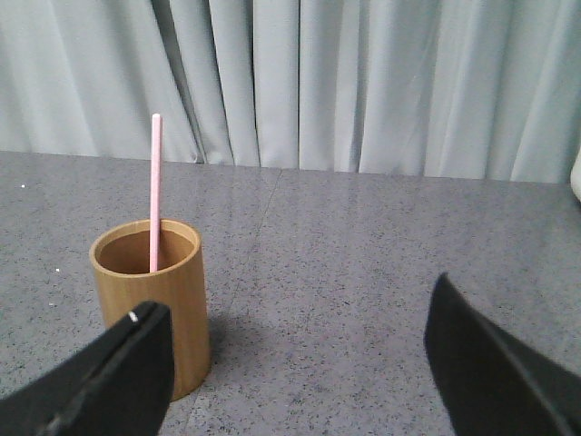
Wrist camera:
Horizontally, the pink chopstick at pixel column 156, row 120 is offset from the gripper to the left.
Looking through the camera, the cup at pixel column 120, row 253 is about 0.370 meters away.
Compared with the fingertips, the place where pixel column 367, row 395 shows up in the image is lower.
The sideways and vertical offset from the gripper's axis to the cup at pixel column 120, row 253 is 0.143 meters to the left and 0.095 meters down.
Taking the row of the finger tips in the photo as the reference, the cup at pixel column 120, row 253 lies above it.
